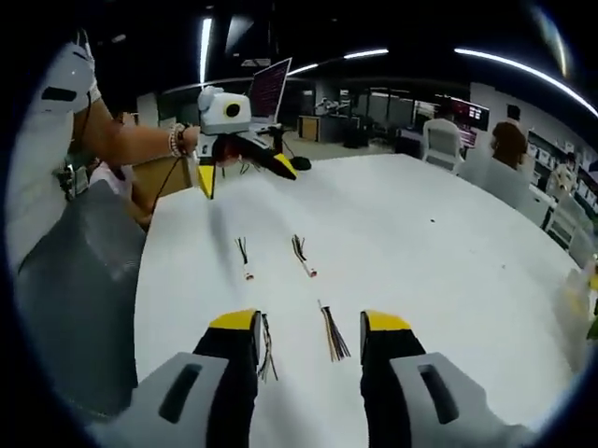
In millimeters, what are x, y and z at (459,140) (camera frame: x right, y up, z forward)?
(1718, 977, 1563)

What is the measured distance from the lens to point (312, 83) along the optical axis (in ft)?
15.562

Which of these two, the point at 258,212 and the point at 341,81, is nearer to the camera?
the point at 258,212

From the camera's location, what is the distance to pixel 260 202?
0.452m

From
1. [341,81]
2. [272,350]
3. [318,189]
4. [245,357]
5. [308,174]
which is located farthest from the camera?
[341,81]

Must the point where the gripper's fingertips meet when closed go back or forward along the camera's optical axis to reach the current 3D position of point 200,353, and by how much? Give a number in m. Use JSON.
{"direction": "back", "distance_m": 0.066}

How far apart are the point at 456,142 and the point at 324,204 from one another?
7.161 feet

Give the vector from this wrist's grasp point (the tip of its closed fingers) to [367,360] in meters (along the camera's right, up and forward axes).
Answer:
(0.016, -0.004, -0.058)

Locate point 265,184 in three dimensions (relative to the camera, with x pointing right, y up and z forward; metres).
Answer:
(-0.115, 0.122, 0.544)

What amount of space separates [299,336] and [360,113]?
567.1 centimetres

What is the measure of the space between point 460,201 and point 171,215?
0.845m

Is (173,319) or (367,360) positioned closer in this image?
(367,360)

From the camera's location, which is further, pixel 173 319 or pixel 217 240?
pixel 217 240

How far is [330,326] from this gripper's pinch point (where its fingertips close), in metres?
0.094

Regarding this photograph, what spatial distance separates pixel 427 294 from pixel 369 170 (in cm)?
54.0

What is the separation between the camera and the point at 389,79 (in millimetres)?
3786

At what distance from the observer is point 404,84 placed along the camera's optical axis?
3621 mm

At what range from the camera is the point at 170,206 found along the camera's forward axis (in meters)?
0.445

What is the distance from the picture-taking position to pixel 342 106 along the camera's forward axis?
185.02 inches

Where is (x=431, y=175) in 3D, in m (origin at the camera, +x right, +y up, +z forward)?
(0.527, 0.221, 0.695)

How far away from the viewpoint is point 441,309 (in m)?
0.205

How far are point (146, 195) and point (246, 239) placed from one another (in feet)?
2.537

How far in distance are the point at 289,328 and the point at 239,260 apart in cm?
13.6

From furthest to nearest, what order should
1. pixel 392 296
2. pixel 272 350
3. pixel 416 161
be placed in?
pixel 416 161 > pixel 392 296 > pixel 272 350

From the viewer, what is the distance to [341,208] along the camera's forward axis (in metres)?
0.428

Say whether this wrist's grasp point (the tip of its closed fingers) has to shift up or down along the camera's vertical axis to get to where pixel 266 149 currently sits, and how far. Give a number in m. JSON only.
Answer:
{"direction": "up", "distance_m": 0.174}

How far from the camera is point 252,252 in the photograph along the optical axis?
306 millimetres
